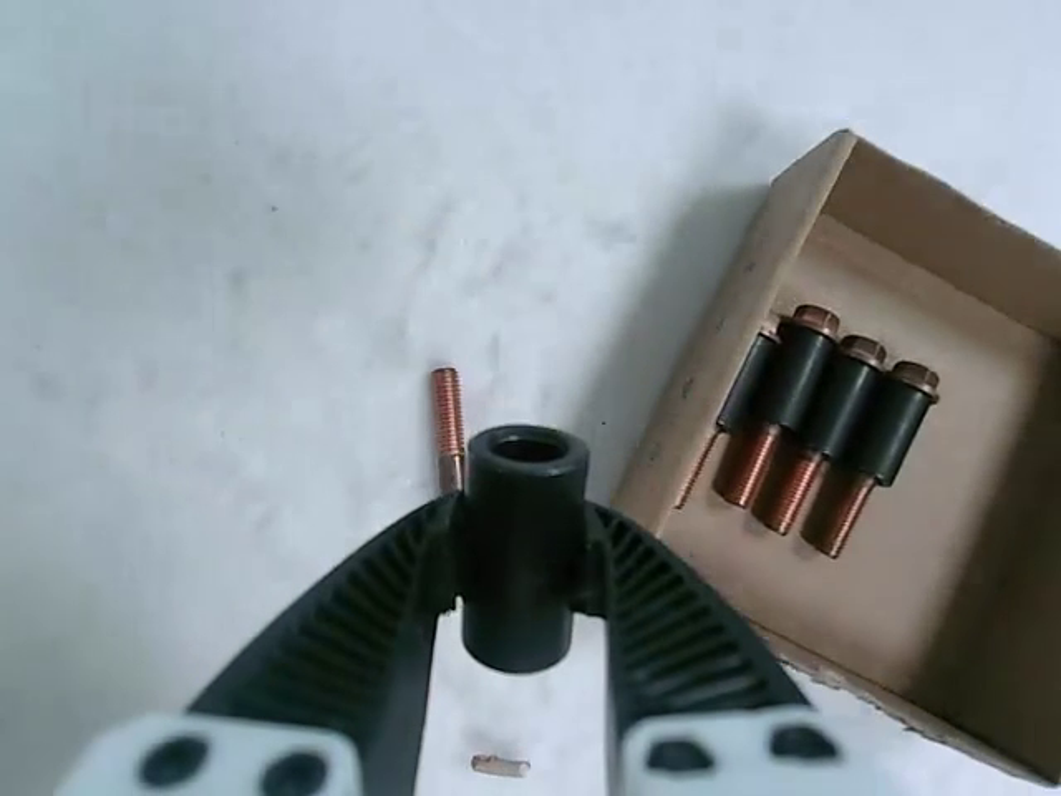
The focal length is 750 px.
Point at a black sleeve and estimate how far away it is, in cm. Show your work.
Location: (524, 574)
Edges: (521, 672), (525, 425)
Size in the image = √((525 - 521)² + (672 - 425)²) = 247 px
True size ≈ 4.2 cm
Depth = focal length · true size / size in the image = 750 · 4.2 / 247 = 12.8 cm
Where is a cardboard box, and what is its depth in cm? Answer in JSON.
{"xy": [978, 317], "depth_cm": 28.1}
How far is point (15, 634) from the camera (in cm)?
23.8
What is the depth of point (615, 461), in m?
0.263
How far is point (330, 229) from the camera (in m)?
0.254
